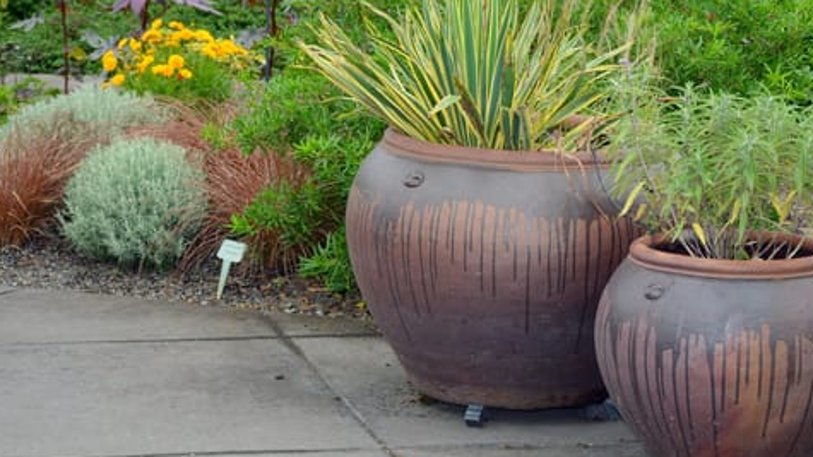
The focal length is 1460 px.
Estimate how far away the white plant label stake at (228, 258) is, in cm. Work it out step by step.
Opposite edges: (245, 244), (216, 298)
True span ≈ 26.9 cm
Span in pixels = √((245 - 216)² + (298 - 244)²) = 61 px
Depth = focal length · true span / span in pixels = 1460 · 26.9 / 61 = 643.8 cm
